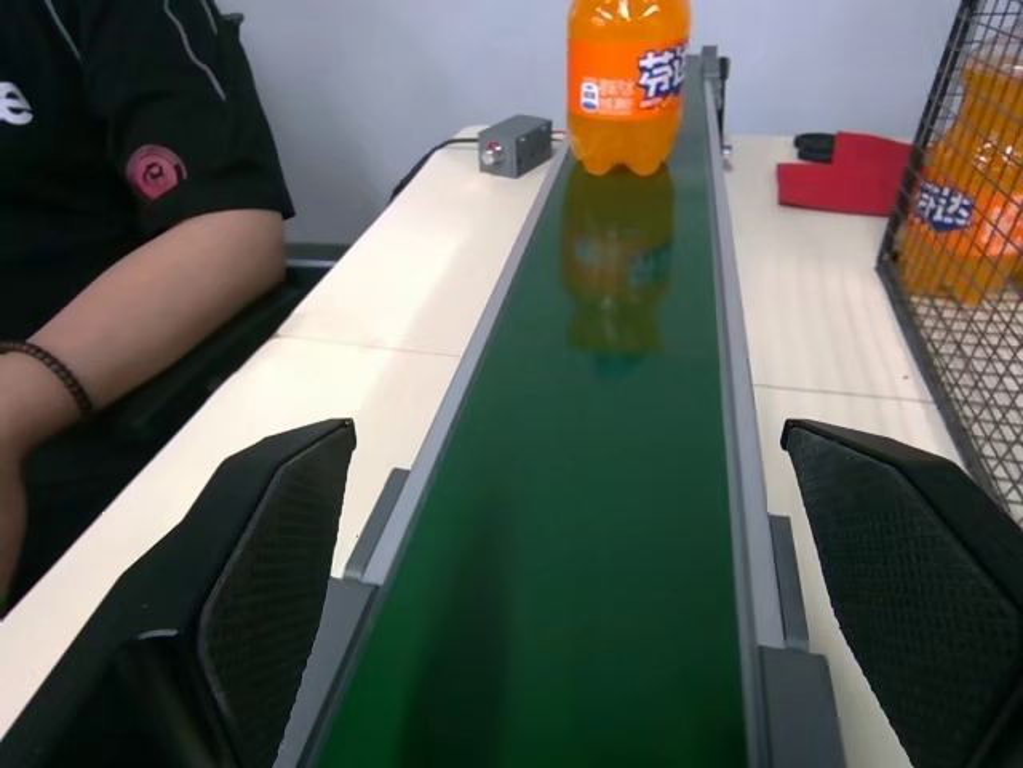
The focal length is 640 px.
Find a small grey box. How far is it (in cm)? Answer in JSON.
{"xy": [515, 144], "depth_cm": 52.6}
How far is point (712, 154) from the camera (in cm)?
36.4
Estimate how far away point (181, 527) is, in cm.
6.7
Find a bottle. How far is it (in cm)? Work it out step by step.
Position in the image: (627, 82)
Opposite edges: (568, 88), (681, 88)
Size in the image = 681 - 568 = 113 px
Real size: about 5.8 cm
Distance = focal length * real size / size in the image = 640 * 5.8 / 113 = 32.8 cm
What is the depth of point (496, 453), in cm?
18.0
